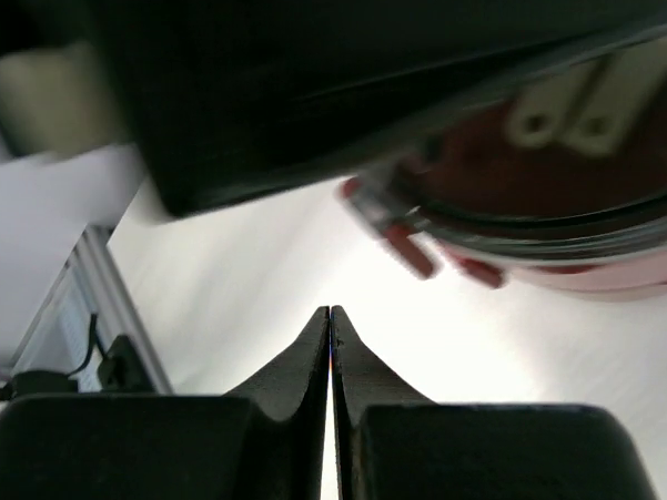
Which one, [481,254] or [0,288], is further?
[0,288]

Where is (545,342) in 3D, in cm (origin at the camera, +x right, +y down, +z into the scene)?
(12.5, 5.4, 25.3)

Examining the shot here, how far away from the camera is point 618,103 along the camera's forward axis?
10.8 cm

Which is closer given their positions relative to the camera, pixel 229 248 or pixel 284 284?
pixel 284 284

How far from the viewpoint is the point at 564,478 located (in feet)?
0.100

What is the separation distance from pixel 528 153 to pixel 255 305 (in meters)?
0.322

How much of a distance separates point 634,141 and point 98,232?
2.194 feet

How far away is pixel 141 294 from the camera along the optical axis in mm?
523

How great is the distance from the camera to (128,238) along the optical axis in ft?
1.843

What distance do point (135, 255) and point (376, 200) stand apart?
48.9cm

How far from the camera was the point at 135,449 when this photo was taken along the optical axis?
0.032 meters

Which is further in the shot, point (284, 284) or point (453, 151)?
point (284, 284)

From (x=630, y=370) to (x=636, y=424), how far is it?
27 millimetres

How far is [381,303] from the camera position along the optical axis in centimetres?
32.4

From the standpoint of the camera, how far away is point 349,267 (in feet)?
1.139

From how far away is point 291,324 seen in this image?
0.373 meters

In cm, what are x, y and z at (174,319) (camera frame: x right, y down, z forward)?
(-17.3, 7.6, 47.4)

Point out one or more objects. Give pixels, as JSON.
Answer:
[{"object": "lunch box", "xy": [561, 185]}]
